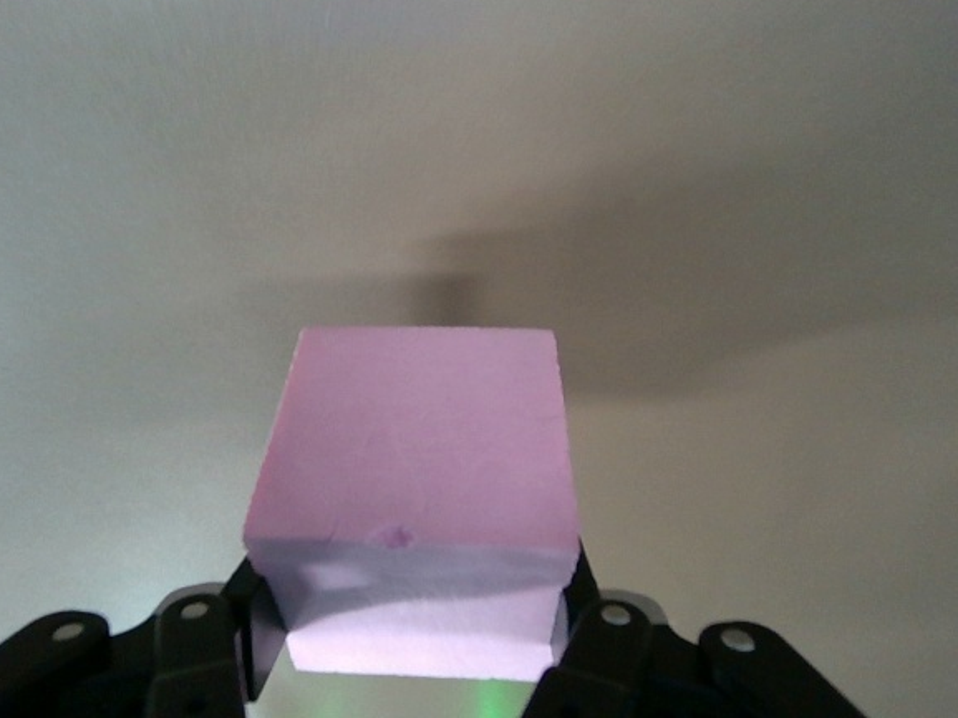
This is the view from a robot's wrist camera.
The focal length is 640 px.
Tell me if the pink block @ <411, 531> would slide into a 10 centimeters opening without touching the sides. Return a boolean. true
Camera-to-pink block @ <411, 531> range? A rough figure will do. 11 centimeters
